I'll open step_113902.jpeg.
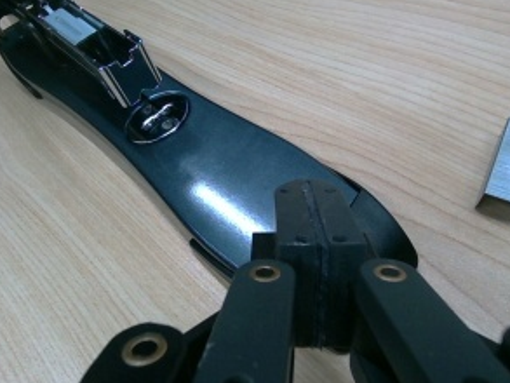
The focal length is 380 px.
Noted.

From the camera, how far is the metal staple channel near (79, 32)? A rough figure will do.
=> ~14 centimetres
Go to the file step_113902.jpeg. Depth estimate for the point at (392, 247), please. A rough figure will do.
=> ~9 centimetres
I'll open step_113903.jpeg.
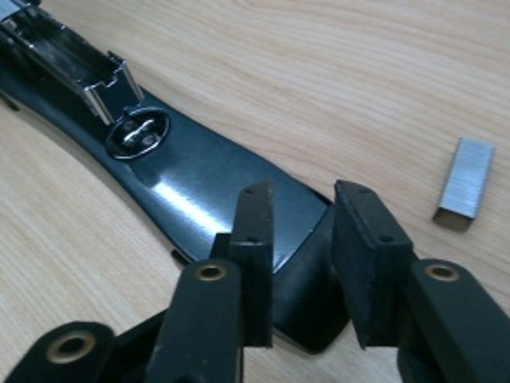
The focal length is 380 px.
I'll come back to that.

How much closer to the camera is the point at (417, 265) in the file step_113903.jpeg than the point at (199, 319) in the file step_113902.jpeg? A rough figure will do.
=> 5 centimetres
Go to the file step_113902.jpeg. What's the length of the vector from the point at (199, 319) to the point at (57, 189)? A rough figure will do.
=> ~9 centimetres
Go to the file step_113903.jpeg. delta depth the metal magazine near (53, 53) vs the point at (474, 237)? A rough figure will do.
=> ~2 centimetres
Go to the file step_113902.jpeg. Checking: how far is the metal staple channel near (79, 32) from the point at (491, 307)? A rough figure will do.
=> ~17 centimetres
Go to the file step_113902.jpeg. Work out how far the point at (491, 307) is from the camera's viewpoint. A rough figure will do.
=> ~11 centimetres
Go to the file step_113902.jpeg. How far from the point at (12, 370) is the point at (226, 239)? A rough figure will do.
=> ~8 centimetres
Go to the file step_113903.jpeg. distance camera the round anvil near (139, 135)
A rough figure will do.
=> ~16 centimetres
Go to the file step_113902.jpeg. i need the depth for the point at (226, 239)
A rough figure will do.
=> ~12 centimetres
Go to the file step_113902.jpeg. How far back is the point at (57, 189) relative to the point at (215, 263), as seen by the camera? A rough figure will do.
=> ~4 centimetres
